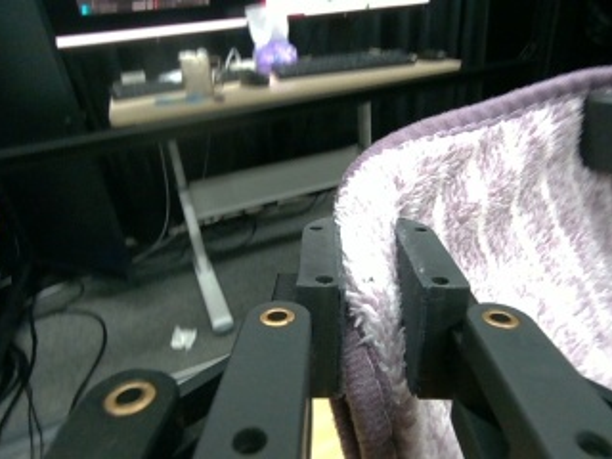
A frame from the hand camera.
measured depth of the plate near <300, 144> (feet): Plate not found
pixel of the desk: <282, 87>
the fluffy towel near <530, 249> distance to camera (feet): 0.4
